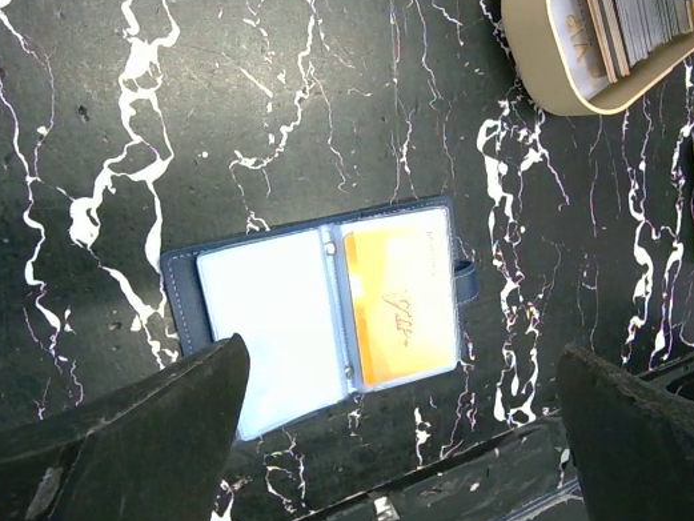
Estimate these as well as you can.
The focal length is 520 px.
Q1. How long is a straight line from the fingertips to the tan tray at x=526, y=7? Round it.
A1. 21 centimeters.

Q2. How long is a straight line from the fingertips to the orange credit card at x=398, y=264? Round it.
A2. 13 centimeters.

